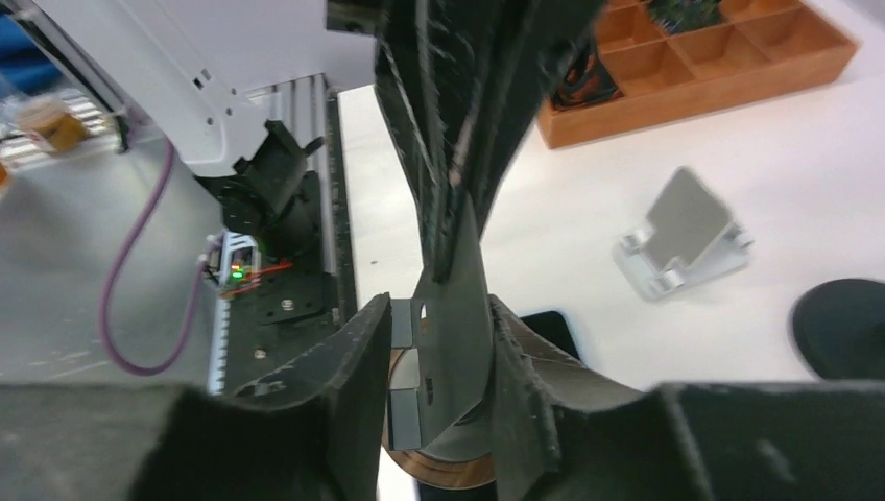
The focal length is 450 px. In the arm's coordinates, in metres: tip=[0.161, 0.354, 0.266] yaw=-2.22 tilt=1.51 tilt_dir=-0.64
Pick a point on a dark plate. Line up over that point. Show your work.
Dark plate: pixel (459, 325)
Going straight down, the gripper lands at: (438, 314)
Gap right in the picture ≈ 0.008 m
Gap up in the picture ≈ -0.009 m
Picture right, in the arm's axes = (cos(yaw), sin(yaw)) = (cos(-2.22), sin(-2.22)) = (-0.605, -0.797)
Picture up, in the arm's axes = (-sin(yaw), cos(yaw)) = (0.797, -0.605)
Move = gap right · picture right + gap up · picture up = 0.008 · (-0.605, -0.797) + (-0.009) · (0.797, -0.605) = (-0.012, -0.001) m
New position = tip + move = (0.161, 0.354) + (-0.012, -0.001) = (0.149, 0.353) m
Length of the move = √((-0.012)² + (-0.001)²) = 0.012 m
Already lined up (within 0.02 m)? 0.012 < 0.02, so yes
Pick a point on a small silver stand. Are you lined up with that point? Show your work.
Small silver stand: pixel (685, 234)
Going straight down, the gripper lands at: (438, 314)
Gap right in the picture ≈ 0.181 m
Gap up in the picture ≈ 0.154 m
Picture right, in the arm's axes = (cos(yaw), sin(yaw)) = (cos(-2.22), sin(-2.22)) = (-0.605, -0.797)
Picture up, in the arm's axes = (-sin(yaw), cos(yaw)) = (0.797, -0.605)
Move = gap right · picture right + gap up · picture up = 0.181 · (-0.605, -0.797) + 0.154 · (0.797, -0.605) = (0.013, -0.237) m
New position = tip + move = (0.161, 0.354) + (0.013, -0.237) = (0.174, 0.117) m
Length of the move = √(0.013² + (-0.237)²) = 0.237 m
Lined up (within 0.02 m)? 0.237 ≥ 0.02, so no
